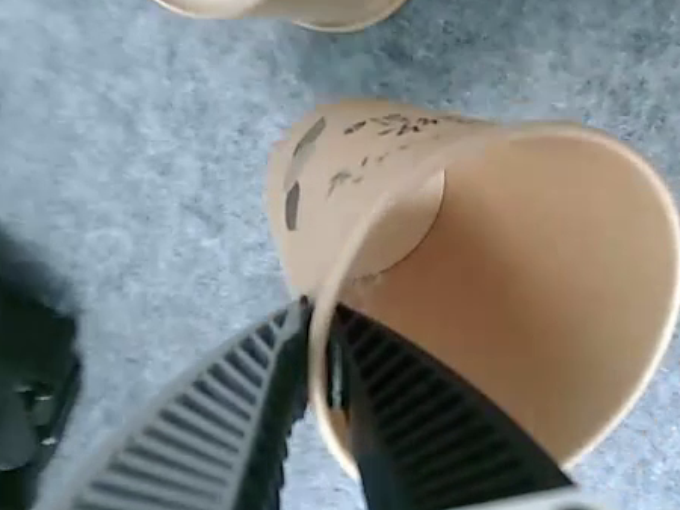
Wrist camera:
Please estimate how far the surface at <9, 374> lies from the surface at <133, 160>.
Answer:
Looks like 0.115 m.
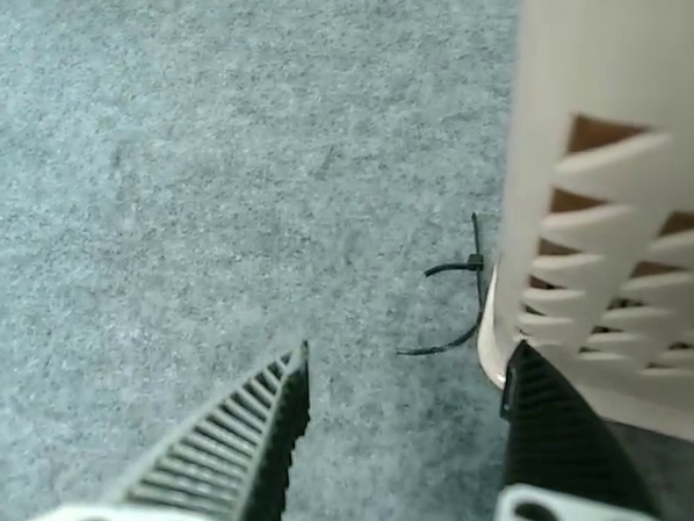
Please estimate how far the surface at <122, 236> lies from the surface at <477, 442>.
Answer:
Looks like 0.171 m.
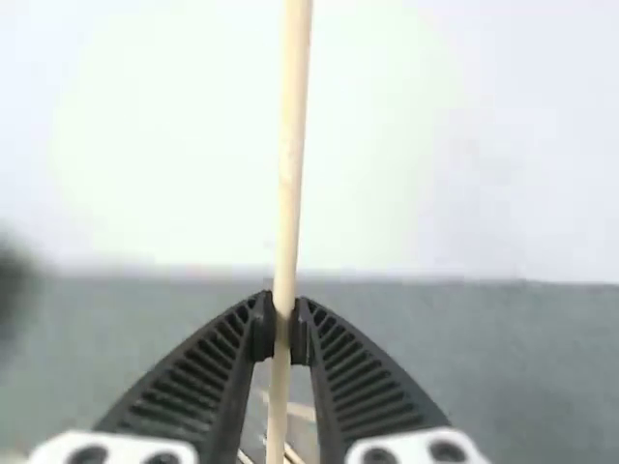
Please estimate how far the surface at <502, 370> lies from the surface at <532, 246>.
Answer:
Looks like 0.155 m.
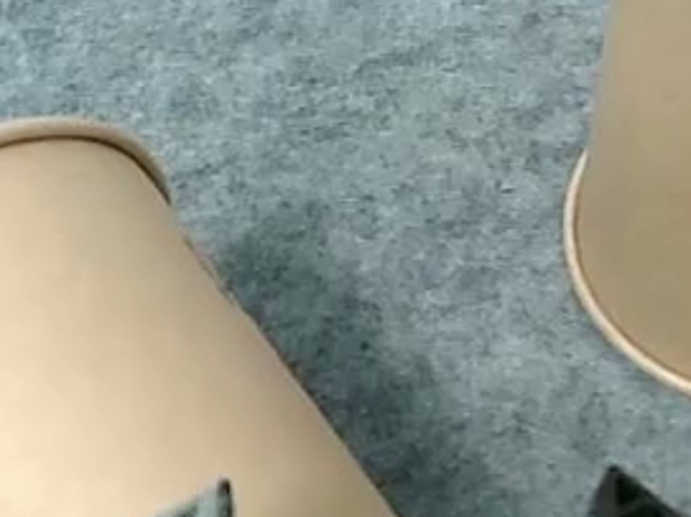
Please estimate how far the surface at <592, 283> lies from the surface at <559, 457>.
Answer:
Looks like 0.035 m.
